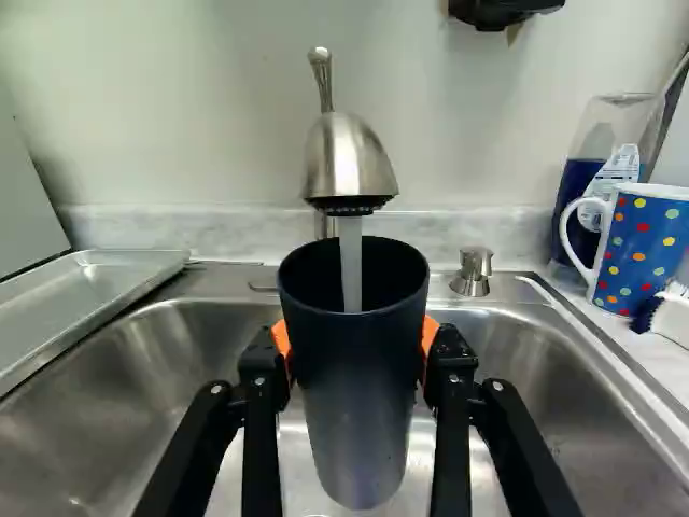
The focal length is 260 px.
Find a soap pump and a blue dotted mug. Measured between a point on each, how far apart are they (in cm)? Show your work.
Soap pump: at (473, 273), depth ≈ 34.8 cm
Blue dotted mug: at (642, 252), depth ≈ 27.4 cm
Gap across the image ≈ 15.6 cm
Depth gap = 34.8 - 27.4 = 7.4 cm
Straight-line distance = √(gap across the image² + depth gap²) = √(15.6² + 7.4²) = 17.3 cm
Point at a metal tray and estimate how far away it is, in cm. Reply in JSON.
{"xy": [92, 292], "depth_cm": 38.5}
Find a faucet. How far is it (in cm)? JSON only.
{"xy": [351, 162], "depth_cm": 12.2}
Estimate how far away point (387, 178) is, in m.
0.12
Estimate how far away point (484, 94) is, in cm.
35.6
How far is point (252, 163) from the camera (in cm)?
42.3
